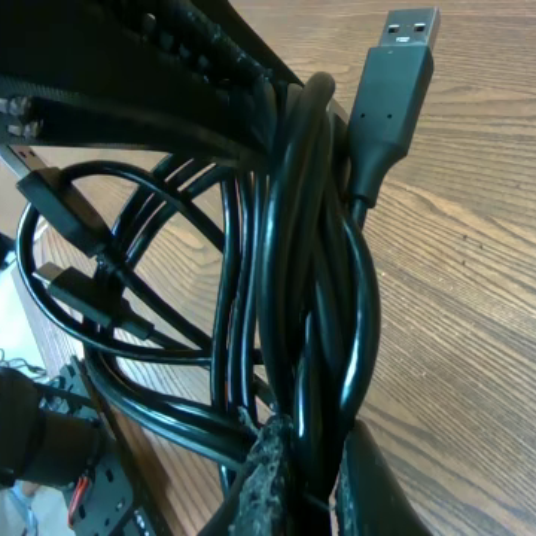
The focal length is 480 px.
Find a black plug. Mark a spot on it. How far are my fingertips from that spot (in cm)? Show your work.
Where the fingertips would meet: at (330, 443), depth ~ 9.5 cm
Black plug: at (399, 64), depth ~ 10.3 cm
Forward = object depth - fingertip depth = 10.3 - 9.5 = 0.8 cm
Right of the fingertips ~ 1.5 cm
Down from the fingertips ~ -7.8 cm
Distance = sqrt(forward**2 + right**2 + down**2) = sqrt(0.8**2 + 1.5**2 + (-7.8)**2) = 8.0 cm
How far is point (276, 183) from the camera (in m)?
0.083
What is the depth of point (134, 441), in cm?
48.3
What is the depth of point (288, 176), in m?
0.083
